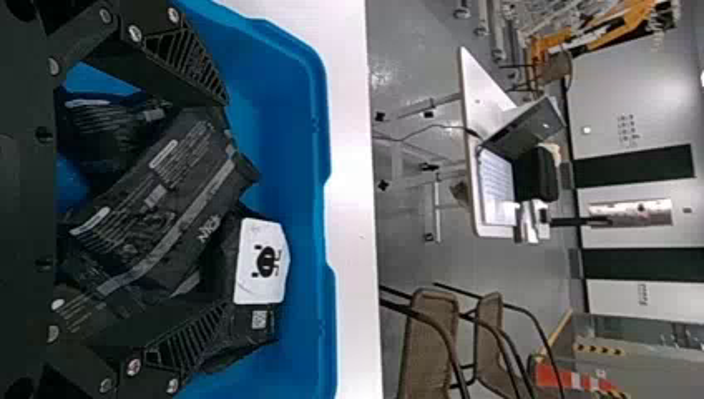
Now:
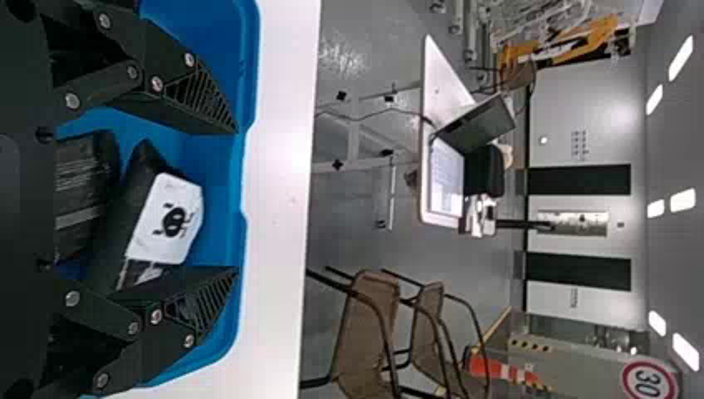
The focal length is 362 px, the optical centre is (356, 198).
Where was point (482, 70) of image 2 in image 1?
[513, 68]
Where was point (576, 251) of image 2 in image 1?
[639, 244]
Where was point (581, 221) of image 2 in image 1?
[641, 211]
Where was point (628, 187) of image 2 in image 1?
[691, 169]
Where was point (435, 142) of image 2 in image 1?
[482, 153]
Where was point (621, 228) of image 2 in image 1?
[689, 214]
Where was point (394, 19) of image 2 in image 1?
[419, 31]
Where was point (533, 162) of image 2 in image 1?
[578, 153]
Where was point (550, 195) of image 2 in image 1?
[601, 186]
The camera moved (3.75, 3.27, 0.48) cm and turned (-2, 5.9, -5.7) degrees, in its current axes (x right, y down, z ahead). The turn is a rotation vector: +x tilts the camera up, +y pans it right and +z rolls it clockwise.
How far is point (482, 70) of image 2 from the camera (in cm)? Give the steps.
Match in image 1: (513, 68)
Lens distortion: small
Corrected for the turn = (513, 68) rotated by (2, -5.9, 5.7) degrees = (484, 73)
Shift in y = 73 − 70 = 3 px, too small to triangulate
Depth ≈ 468.1 cm
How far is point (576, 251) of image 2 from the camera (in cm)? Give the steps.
Match in image 1: (639, 244)
Lens distortion: small
Corrected for the turn = (639, 244) rotated by (2, -5.9, 5.7) degrees = (577, 253)
Shift in y = 253 − 251 = 2 px, too small to triangulate
Depth ≈ 706.7 cm
